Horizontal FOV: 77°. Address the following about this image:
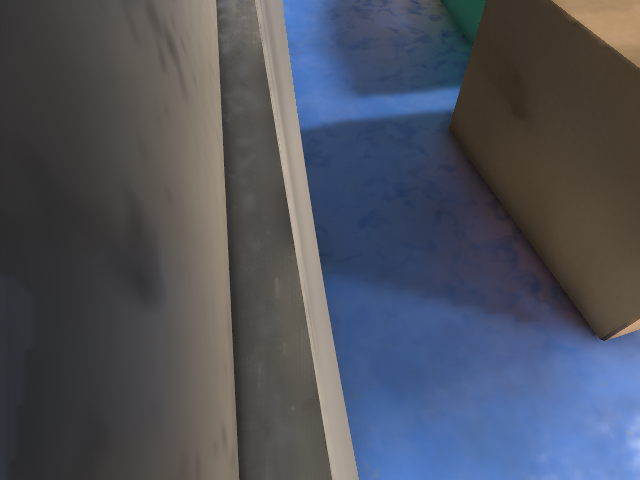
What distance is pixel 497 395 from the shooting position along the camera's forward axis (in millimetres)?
381

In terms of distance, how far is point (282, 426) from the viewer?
557mm

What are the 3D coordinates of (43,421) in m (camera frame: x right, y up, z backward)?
(-0.120, -0.079, -0.173)

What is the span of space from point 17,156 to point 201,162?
0.435 metres

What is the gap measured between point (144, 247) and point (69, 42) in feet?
0.489

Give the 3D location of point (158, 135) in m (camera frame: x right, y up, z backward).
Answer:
(-0.165, 0.107, -0.409)

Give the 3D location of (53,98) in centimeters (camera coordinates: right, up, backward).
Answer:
(-14.8, 7.9, -22.2)

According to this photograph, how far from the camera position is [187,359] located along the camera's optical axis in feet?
1.268

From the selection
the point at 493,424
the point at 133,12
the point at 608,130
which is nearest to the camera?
the point at 608,130

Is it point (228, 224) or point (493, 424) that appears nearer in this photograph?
point (493, 424)

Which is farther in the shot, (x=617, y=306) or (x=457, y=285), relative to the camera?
(x=457, y=285)

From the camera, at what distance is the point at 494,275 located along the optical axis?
453 millimetres

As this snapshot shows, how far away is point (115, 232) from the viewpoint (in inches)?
10.75

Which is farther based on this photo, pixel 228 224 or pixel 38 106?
pixel 228 224

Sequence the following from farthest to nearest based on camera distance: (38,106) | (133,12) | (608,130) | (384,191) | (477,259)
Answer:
(384,191) → (477,259) → (133,12) → (608,130) → (38,106)

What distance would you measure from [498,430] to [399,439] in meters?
0.091

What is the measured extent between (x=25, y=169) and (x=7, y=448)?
0.120 m

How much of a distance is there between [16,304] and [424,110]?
581 millimetres

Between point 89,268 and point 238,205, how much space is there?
0.558 m

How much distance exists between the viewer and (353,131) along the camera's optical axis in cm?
59.6

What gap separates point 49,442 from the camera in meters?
0.175

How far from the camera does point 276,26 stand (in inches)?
1.05

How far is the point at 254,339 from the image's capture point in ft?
2.062
